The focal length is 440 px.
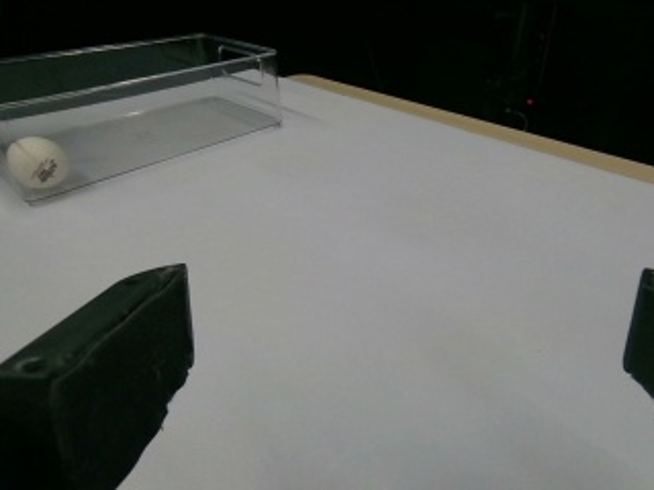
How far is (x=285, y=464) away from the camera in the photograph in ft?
0.585

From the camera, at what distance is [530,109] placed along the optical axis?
5.529 ft

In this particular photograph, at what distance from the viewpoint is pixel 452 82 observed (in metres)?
1.528

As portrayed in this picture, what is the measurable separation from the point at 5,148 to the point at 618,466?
1.411 ft

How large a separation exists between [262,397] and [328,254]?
0.114 meters

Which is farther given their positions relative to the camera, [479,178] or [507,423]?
[479,178]

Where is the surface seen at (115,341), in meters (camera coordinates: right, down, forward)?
(-0.031, 0.014, 0.067)

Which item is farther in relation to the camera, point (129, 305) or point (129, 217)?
point (129, 217)

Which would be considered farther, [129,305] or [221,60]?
[221,60]

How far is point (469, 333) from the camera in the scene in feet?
0.752

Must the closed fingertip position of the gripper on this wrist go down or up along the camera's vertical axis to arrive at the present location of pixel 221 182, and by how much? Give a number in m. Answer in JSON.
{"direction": "up", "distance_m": 0.062}

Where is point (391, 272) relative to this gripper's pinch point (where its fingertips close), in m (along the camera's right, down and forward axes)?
(0.023, 0.009, 0.164)

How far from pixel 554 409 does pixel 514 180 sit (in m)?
0.229

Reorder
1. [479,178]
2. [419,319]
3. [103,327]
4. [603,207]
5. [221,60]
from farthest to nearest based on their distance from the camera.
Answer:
[221,60], [479,178], [603,207], [419,319], [103,327]

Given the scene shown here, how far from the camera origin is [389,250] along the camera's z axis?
0.965ft

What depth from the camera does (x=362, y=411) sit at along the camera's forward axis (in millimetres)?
196

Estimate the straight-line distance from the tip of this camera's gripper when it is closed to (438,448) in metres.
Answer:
0.105

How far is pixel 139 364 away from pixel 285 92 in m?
0.580

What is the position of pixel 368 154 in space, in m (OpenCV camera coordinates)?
(0.041, -0.088, 0.426)

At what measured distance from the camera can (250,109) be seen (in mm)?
468

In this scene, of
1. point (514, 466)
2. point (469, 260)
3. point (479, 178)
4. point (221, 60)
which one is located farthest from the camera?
point (221, 60)

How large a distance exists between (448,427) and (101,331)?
0.161 m

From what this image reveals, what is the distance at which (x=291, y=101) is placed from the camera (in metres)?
0.572

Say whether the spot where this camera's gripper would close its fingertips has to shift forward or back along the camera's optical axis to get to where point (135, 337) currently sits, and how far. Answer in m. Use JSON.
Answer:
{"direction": "back", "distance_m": 0.039}

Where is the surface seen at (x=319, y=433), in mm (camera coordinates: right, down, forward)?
(-3, 80, 188)

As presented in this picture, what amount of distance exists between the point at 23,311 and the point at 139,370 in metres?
0.240

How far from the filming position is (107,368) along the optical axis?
65 mm
